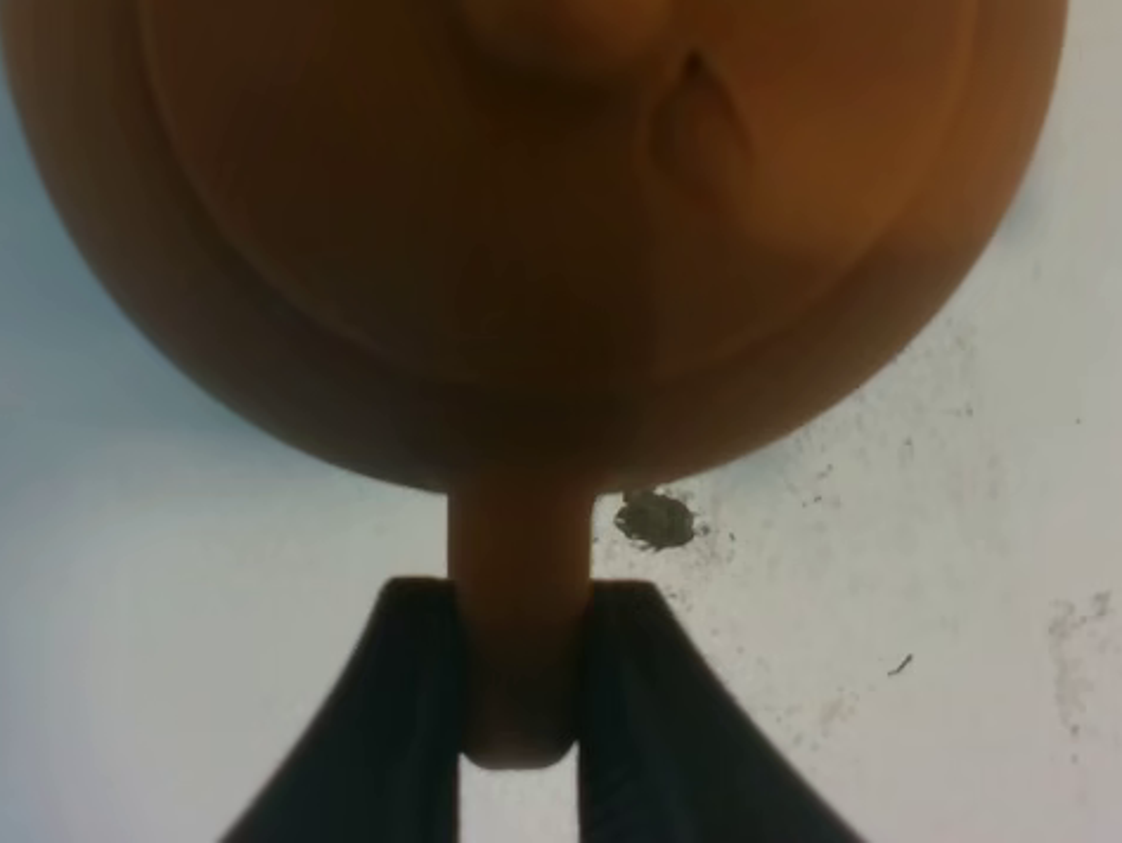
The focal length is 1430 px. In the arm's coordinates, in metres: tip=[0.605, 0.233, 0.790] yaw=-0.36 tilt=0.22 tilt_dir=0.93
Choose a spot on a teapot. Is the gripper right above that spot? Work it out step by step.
Teapot: at (529, 62)
Where the gripper would land: (532, 634)
Offset right in the picture ≈ -0.002 m
Offset up in the picture ≈ 0.050 m
Picture right, in the arm's axes = (cos(yaw), sin(yaw)) = (cos(-0.36), sin(-0.36)) = (0.936, -0.352)
Picture up, in the arm's axes = (-sin(yaw), cos(yaw)) = (0.352, 0.936)
Move = offset right * picture right + offset up * picture up = -0.002 * (0.936, -0.352) + 0.050 * (0.352, 0.936) = (0.016, 0.048) m
Goal = tip + move = (0.605, 0.233) + (0.016, 0.048) = (0.621, 0.281) m
Length of the move = sqrt(0.016^2 + 0.048^2) = 0.051 m
Lined up (within 0.02 m)? 0.051 >= 0.02, so no
